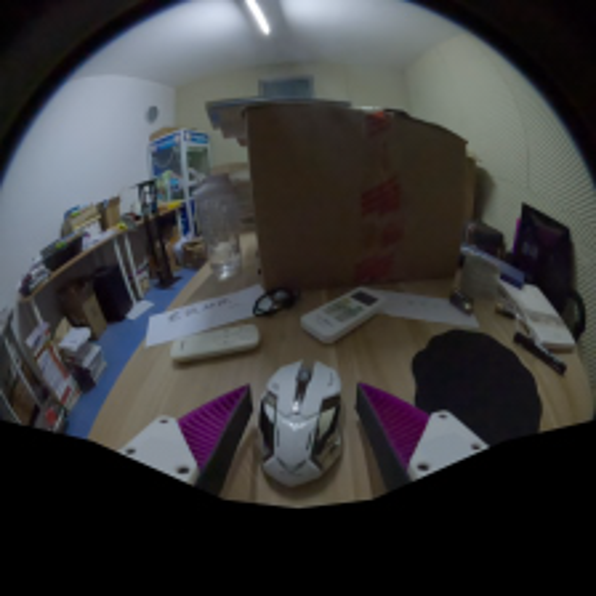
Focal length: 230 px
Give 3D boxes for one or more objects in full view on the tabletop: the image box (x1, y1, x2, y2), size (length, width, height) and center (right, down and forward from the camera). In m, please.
1. white computer mouse: [258, 362, 341, 487]; [0.108, 0.062, 0.042]; [0.002, 0.102, 0.170] m

